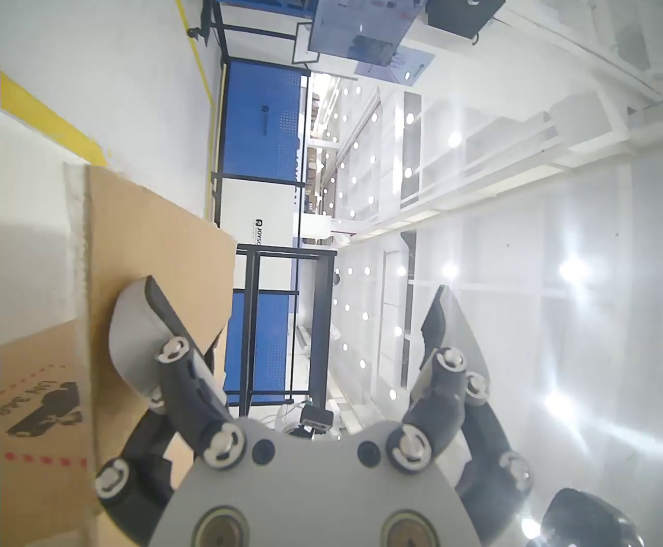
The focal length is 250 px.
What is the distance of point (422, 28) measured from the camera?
2.508m

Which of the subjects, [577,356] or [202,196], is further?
[577,356]

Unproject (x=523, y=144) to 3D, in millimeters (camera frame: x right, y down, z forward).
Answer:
(3363, -2168, 3814)

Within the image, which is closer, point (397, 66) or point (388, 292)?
point (397, 66)

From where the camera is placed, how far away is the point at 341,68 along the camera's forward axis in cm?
285.9

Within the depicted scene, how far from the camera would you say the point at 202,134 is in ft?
8.446

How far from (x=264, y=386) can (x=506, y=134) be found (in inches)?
214.31

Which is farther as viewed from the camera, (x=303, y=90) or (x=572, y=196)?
(x=572, y=196)

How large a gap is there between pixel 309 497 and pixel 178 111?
260.6 centimetres

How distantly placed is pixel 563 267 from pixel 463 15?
4175 millimetres

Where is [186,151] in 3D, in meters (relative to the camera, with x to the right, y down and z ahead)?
(-1.194, -1.155, 2.212)

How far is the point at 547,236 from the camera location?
4288 millimetres

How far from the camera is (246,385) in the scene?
116.6cm

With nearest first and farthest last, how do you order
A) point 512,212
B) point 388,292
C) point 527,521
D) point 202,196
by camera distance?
point 202,196 < point 527,521 < point 512,212 < point 388,292

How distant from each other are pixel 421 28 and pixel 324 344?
3519 millimetres

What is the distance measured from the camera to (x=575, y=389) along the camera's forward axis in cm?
368.4

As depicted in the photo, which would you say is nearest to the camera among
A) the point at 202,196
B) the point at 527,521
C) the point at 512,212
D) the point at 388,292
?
the point at 202,196

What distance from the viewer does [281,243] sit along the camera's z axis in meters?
3.226

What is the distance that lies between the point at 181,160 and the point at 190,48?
951 millimetres

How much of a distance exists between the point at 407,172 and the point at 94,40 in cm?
512.1

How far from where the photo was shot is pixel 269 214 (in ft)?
10.288

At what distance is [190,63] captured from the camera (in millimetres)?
2007

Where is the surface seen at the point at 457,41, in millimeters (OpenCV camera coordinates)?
(1595, -2686, 2603)
